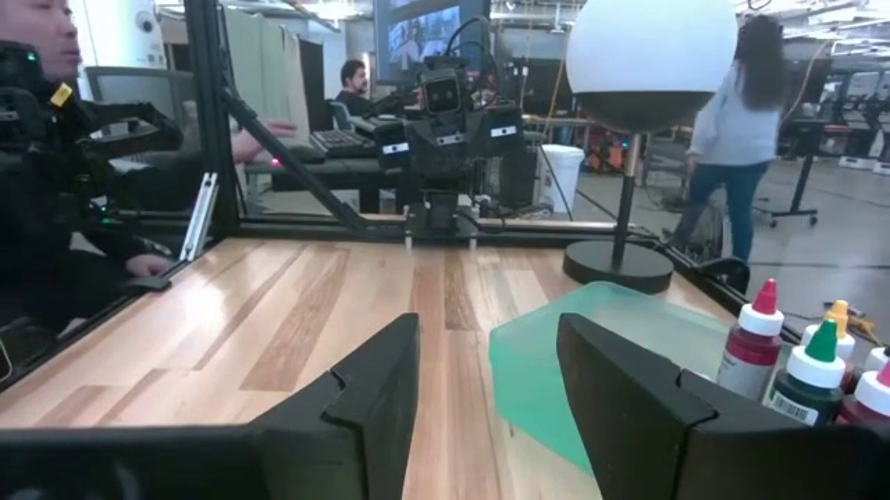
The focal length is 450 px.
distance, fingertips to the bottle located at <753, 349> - 12.8 inches.
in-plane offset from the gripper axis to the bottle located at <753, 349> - Right by 8.7 inches, down by 5.2 inches.
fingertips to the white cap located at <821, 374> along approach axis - 5.3 inches.
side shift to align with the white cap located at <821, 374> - Right by 8.6 inches.
